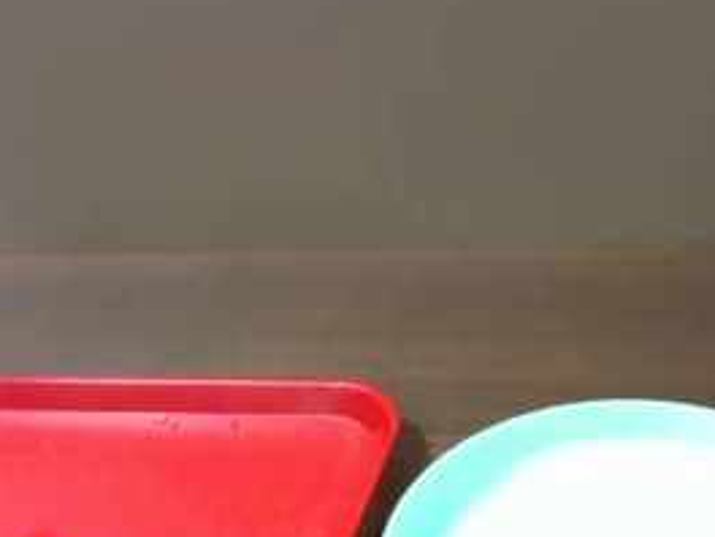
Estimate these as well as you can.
### Need depth of the surface at <299, 229> from the camera.
27 inches

### Need depth of the surface at <459, 454> from the camera.
15 inches

### Need depth of the surface at <58, 475> from the camera.
18 inches

### Need depth of the surface at <185, 36> from the camera.
25 inches

### Need depth of the surface at <399, 180> from the camera.
25 inches

### Need depth of the surface at <483, 36> from the camera.
23 inches

### Depth reading at the surface at <44, 427>?
20 inches

